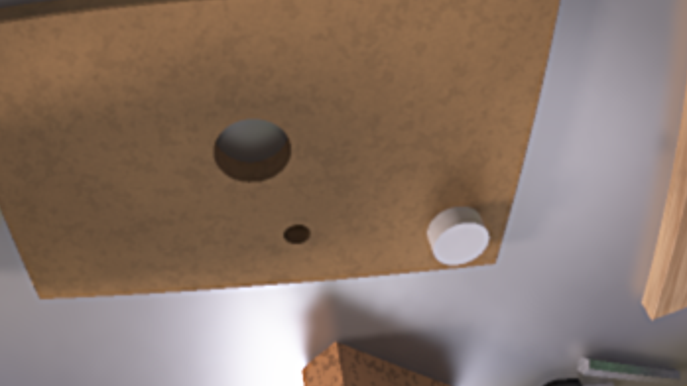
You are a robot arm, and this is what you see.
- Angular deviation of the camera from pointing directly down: 41 deg
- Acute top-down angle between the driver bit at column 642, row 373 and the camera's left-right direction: 27 deg
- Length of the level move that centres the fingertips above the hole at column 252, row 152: 0.03 m
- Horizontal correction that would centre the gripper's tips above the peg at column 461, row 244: 0.05 m
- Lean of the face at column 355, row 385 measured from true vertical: 0 deg
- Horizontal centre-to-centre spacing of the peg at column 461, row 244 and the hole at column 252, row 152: 0.06 m
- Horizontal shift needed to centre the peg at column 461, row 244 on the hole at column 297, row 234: 0.04 m
